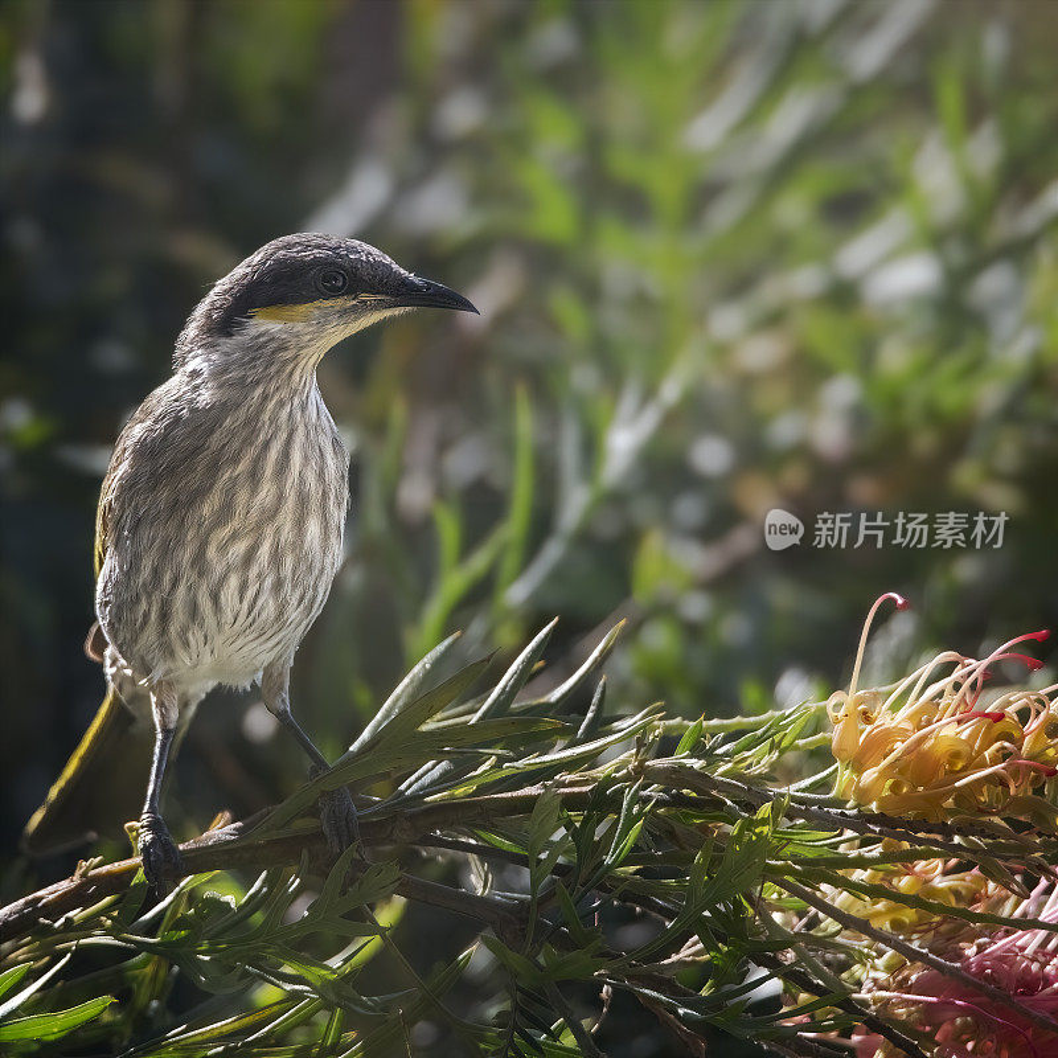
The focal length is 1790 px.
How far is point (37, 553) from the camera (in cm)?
48.6
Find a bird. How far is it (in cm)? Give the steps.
Position in the image: (229, 513)
Endpoints: (144, 873), (319, 233)
Apparent size = sqrt((319 - 144)^2 + (873 - 233)^2) = 663 px
True size ≈ 12.5 cm
Depth = focal length * true size / apparent size = 1790 * 12.5 / 663 = 33.7 cm
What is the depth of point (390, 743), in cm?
28.1
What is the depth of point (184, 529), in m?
0.332
